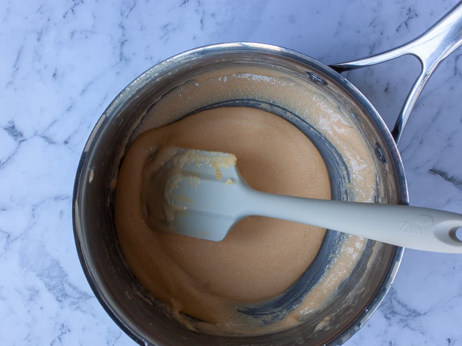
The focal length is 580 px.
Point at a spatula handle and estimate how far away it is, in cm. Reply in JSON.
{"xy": [380, 221], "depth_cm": 27.9}
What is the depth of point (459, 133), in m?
0.381
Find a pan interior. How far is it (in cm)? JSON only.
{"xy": [339, 253], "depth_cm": 36.2}
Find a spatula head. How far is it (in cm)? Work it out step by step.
Position in the image: (195, 193)
Edges: (145, 202), (248, 186)
Apparent size = √((248 − 145)² + (202 − 186)²) = 104 px
Real size ≈ 6.3 cm
Distance = focal length × real size / apparent size = 580 × 6.3 / 104 = 35.1 cm
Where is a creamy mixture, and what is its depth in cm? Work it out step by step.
Position in the image: (265, 169)
Edges: (200, 328), (287, 75)
Apparent size = √((287 − 200)² + (328 − 75)²) = 268 px
Real size ≈ 16.6 cm
Distance = focal length × real size / apparent size = 580 × 16.6 / 268 = 35.9 cm
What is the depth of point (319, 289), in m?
0.361
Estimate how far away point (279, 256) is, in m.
0.357
